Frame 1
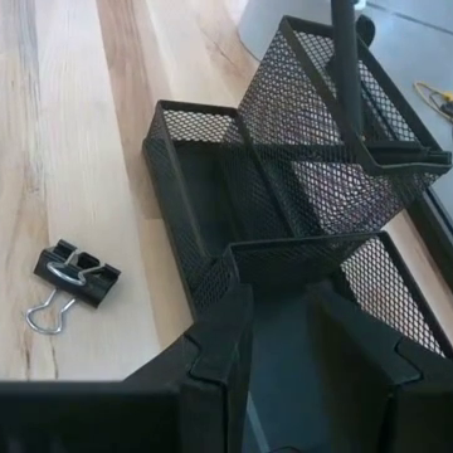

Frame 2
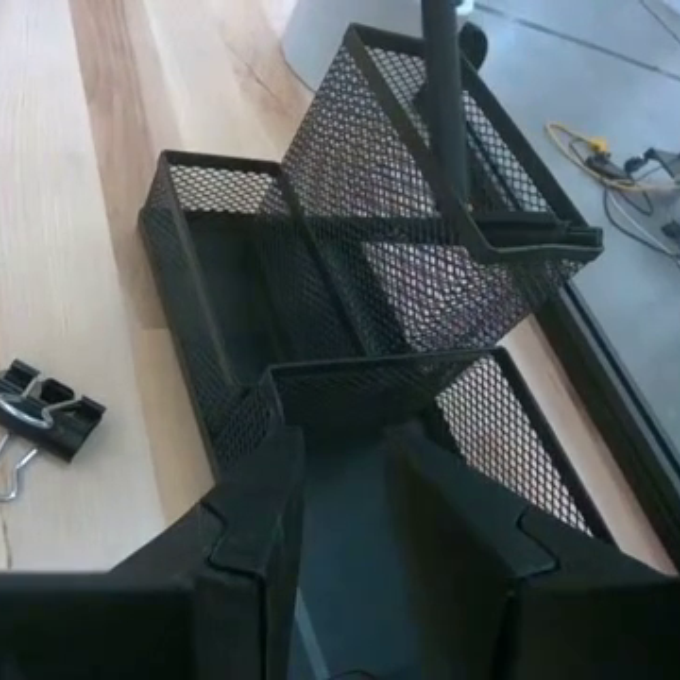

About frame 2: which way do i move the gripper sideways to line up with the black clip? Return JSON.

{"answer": "left"}

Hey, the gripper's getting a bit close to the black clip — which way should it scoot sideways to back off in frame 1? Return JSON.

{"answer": "right"}

